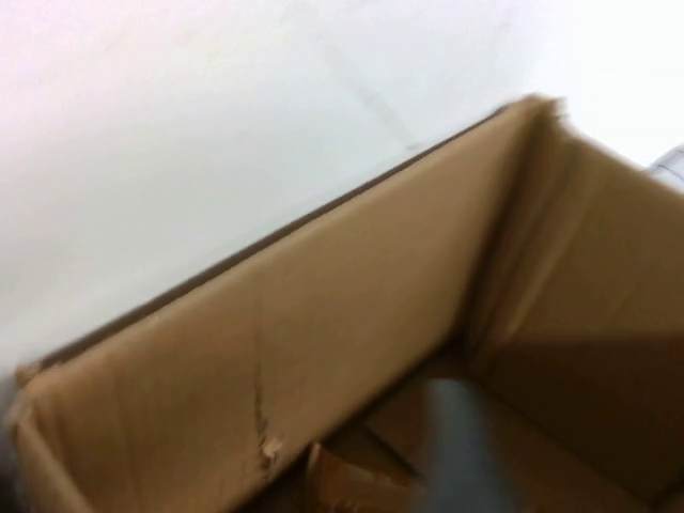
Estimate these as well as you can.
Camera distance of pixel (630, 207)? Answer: about 318 mm
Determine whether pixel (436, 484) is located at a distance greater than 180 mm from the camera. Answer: nope
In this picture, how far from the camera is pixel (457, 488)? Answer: about 77 mm
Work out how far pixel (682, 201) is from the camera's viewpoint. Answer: about 303 mm
